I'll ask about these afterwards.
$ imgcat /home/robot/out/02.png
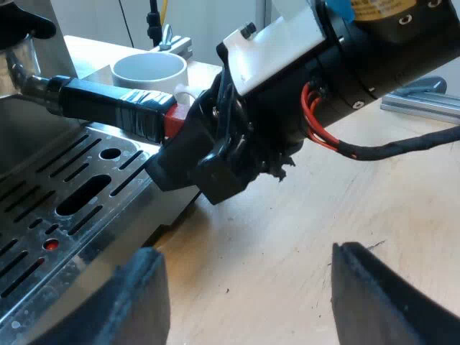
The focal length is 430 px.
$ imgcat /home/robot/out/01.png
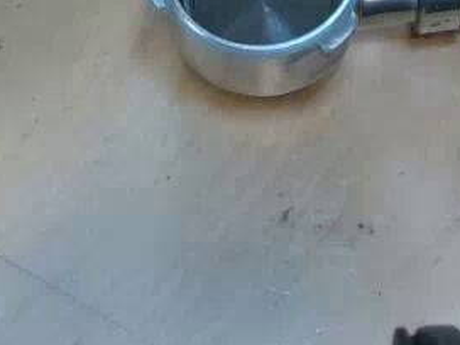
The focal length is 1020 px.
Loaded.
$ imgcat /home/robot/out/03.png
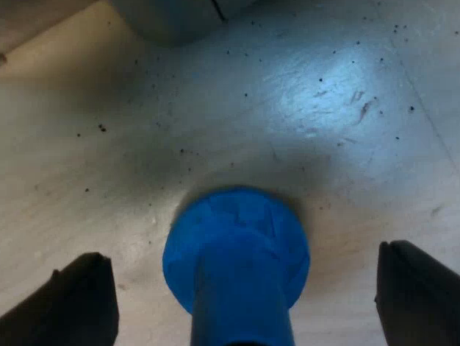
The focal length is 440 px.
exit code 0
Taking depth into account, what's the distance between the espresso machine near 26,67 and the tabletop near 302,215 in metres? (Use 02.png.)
They're about 0.26 meters apart.
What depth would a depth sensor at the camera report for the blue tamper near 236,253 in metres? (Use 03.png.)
I'd say 0.13 meters.
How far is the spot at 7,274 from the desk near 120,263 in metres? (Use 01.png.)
Roughly 0.03 meters in a straight line.
